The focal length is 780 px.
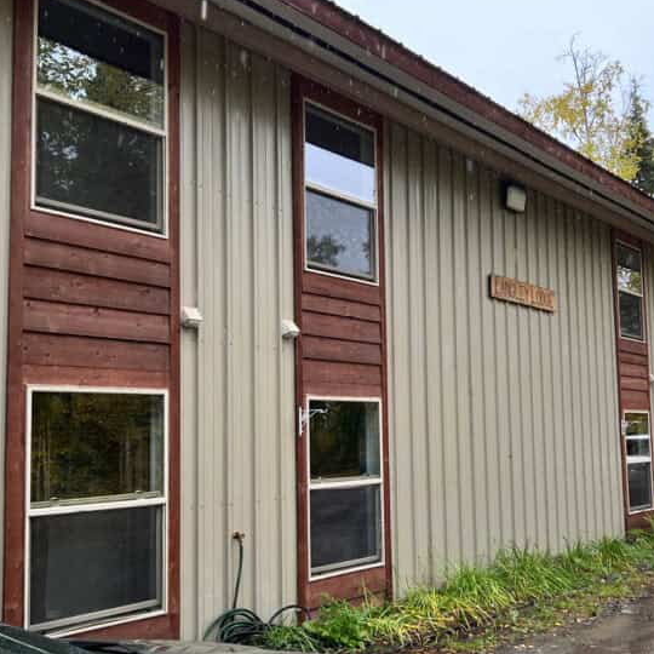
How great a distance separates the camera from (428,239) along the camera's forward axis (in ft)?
25.0

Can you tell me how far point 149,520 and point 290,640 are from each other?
130 centimetres

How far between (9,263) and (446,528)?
15.2ft

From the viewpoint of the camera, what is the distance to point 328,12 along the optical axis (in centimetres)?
574

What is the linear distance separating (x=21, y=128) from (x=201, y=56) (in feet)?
5.31

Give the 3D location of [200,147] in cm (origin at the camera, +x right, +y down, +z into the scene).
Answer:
(-90, -128, 568)

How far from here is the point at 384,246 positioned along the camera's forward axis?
710 centimetres

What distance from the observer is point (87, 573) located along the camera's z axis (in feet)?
15.3

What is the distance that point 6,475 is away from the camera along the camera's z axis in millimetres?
4348

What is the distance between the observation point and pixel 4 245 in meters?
4.55

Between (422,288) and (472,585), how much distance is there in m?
2.78

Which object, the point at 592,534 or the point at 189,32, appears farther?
the point at 592,534

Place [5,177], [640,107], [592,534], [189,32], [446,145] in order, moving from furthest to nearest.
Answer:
[640,107]
[592,534]
[446,145]
[189,32]
[5,177]

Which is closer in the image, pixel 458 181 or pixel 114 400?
pixel 114 400

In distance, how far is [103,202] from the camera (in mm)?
5084

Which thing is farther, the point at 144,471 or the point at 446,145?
the point at 446,145

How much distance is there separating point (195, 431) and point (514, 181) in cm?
527

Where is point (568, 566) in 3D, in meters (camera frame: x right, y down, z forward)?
(2.66, 2.63, 8.45)

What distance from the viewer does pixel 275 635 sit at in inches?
210

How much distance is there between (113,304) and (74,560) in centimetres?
157

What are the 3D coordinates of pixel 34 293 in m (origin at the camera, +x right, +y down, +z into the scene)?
(-1.70, -0.19, 4.65)

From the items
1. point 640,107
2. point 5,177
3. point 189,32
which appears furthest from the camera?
point 640,107

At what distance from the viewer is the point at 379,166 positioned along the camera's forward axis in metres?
7.17
